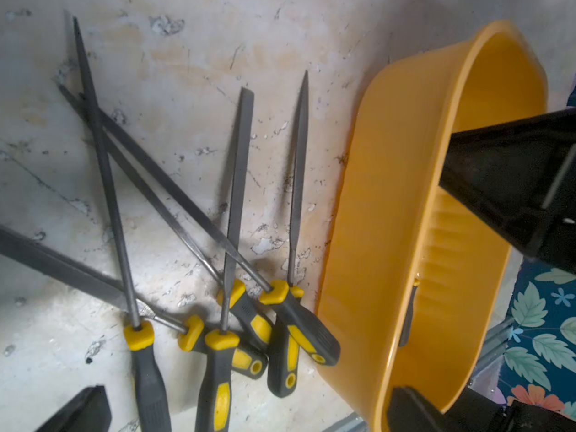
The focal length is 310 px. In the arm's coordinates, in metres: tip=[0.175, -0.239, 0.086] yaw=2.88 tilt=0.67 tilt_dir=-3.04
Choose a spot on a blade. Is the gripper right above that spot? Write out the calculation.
Blade: at (303, 95)
Where the gripper would land: (162, 303)
Offset right in the picture: about 0.086 m
Offset up in the picture: about 0.099 m
Picture right, in the arm's axes = (cos(yaw), sin(yaw)) = (cos(2.88), sin(2.88)) = (-0.966, 0.259)
Picture up, in the arm's axes = (-sin(yaw), cos(yaw)) = (-0.259, -0.966)
Move = offset right * picture right + offset up * picture up = 0.086 * (-0.966, 0.259) + 0.099 * (-0.259, -0.966) = (-0.109, -0.073) m
New position = tip + move = (0.175, -0.239) + (-0.109, -0.073) = (0.066, -0.312) m
Distance to move = sqrt((-0.109)^2 + (-0.073)^2) = 0.131 m
Lined up (within 0.02 m)? 0.131 >= 0.02, so no
